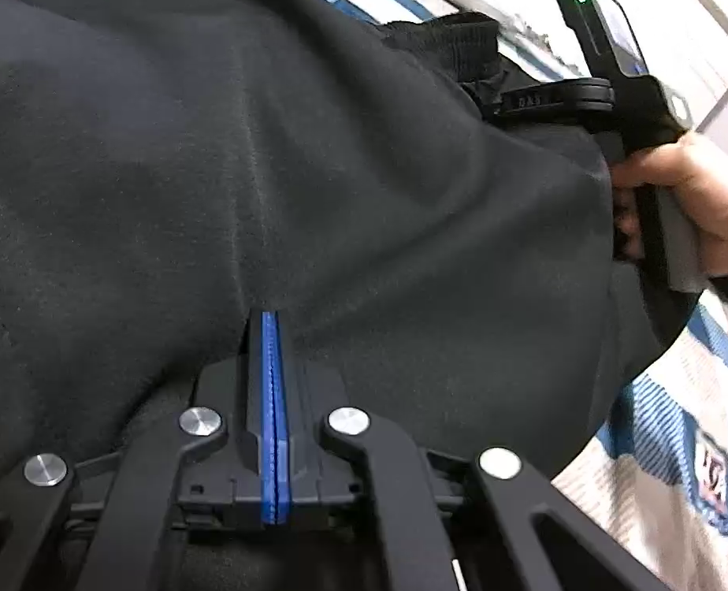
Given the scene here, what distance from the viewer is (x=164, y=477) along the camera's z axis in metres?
0.061

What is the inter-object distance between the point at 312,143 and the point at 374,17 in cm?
54.6

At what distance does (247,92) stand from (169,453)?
0.313ft

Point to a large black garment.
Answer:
[25,140]

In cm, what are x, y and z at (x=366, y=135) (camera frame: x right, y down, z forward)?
(0.2, -4.7, 14.0)

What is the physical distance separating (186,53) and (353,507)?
0.113 m

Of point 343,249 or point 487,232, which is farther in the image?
point 487,232

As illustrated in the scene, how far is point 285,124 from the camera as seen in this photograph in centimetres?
12.5

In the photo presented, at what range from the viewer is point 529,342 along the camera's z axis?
0.151m

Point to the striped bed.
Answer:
(695, 455)

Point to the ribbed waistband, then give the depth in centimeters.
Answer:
(451, 38), 36.3 centimeters

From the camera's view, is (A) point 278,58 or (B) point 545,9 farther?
(B) point 545,9

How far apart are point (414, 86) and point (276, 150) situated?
0.058 m

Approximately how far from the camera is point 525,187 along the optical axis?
16.1 centimetres

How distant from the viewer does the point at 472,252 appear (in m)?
0.146

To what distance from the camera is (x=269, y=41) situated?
5.14 inches

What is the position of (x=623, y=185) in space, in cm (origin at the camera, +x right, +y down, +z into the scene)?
(17.6, -6.4, 28.6)

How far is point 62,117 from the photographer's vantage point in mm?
81

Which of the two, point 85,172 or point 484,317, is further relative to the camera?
point 484,317

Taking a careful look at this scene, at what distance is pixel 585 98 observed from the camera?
0.259 metres
